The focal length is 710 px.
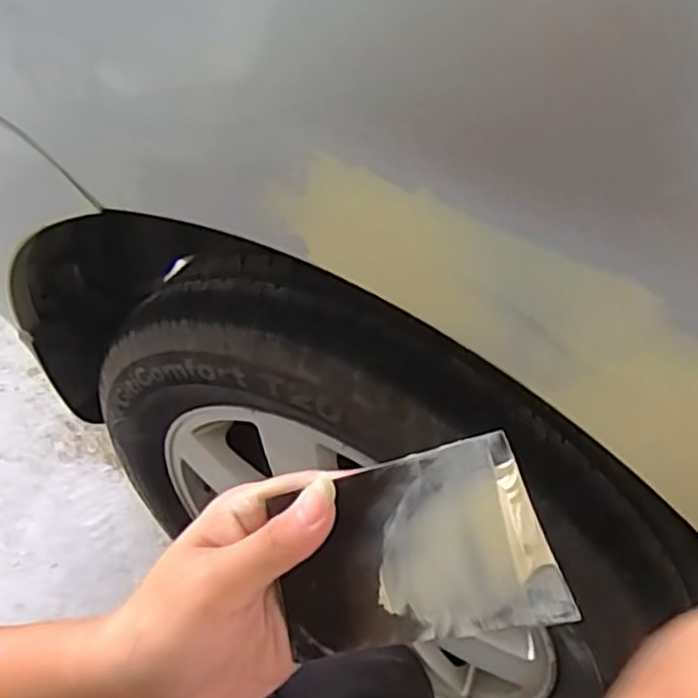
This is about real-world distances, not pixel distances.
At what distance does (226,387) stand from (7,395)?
2.504 feet

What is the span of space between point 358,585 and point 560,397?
11.9 centimetres

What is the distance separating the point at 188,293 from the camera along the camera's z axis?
1.780 feet

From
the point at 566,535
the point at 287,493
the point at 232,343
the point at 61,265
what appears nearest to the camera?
the point at 287,493

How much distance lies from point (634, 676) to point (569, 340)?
13.2 cm

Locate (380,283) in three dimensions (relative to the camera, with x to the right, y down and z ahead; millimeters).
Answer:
(14, -30, 323)

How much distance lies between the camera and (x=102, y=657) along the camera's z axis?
0.975 feet

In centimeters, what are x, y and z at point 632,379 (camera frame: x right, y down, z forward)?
(11.4, 1.2, 28.5)

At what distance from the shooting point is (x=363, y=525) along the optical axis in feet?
0.931

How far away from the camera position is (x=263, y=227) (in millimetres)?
342

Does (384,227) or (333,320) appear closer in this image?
(384,227)

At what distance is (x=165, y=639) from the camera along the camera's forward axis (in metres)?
0.279

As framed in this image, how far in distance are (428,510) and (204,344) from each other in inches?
11.17

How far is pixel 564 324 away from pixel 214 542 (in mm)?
170

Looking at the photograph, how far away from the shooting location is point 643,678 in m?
0.267

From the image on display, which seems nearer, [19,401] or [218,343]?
[218,343]

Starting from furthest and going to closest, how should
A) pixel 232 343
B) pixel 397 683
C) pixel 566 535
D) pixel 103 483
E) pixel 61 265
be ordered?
pixel 103 483 > pixel 61 265 > pixel 397 683 > pixel 232 343 > pixel 566 535

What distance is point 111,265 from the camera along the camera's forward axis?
28.04 inches

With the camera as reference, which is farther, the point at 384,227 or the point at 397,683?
the point at 397,683

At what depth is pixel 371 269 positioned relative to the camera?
320 millimetres

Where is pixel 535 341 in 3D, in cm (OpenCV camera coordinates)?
(7.9, -0.3, 29.9)

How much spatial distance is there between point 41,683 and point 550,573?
0.745 ft

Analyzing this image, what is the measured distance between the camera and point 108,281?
0.722 metres
